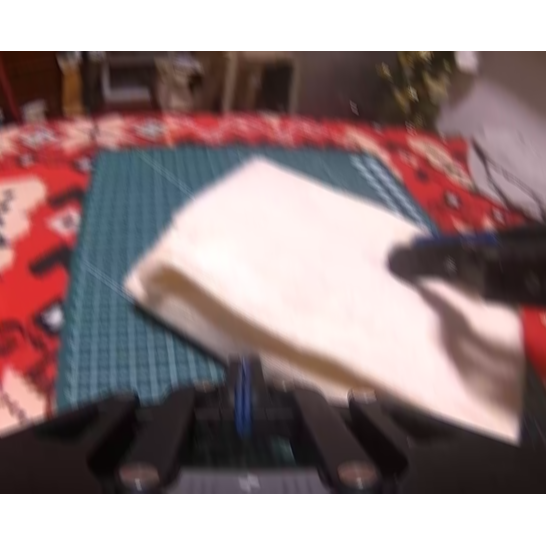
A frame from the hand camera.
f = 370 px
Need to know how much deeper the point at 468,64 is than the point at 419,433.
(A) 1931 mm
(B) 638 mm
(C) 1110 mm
C
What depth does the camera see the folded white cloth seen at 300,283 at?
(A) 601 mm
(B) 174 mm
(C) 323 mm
B
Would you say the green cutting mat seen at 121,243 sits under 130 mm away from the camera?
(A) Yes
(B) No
B
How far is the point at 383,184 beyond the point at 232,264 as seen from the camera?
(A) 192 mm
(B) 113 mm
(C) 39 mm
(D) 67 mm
A
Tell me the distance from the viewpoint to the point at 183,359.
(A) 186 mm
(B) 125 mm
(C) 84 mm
A
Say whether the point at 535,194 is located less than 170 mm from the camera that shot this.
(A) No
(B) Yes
A
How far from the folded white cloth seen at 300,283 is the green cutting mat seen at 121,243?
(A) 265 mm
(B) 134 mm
B
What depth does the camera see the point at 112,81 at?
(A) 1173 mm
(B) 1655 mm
B
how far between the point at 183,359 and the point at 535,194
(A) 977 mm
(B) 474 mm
B
